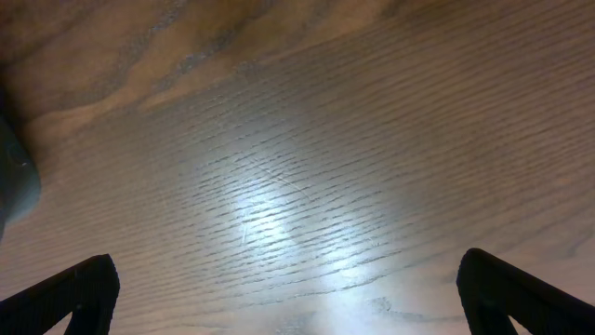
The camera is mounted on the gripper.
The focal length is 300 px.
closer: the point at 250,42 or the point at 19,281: the point at 250,42
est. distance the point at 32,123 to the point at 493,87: 11 inches
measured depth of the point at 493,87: 6 inches
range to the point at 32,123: 7 inches
